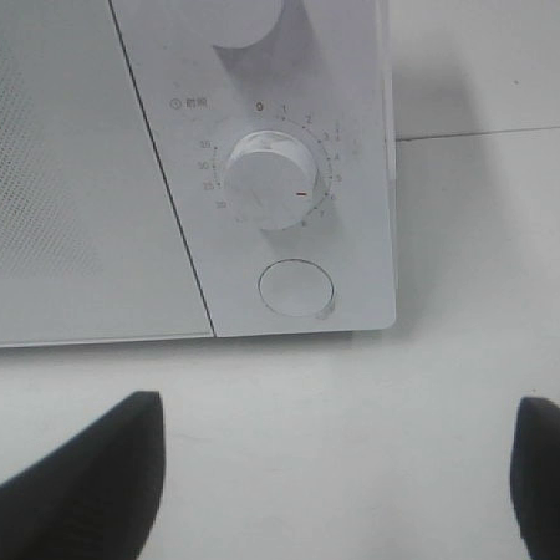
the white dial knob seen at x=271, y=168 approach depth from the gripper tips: 0.137 m
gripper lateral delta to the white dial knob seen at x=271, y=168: 0.025 m left
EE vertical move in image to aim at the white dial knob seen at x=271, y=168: Up
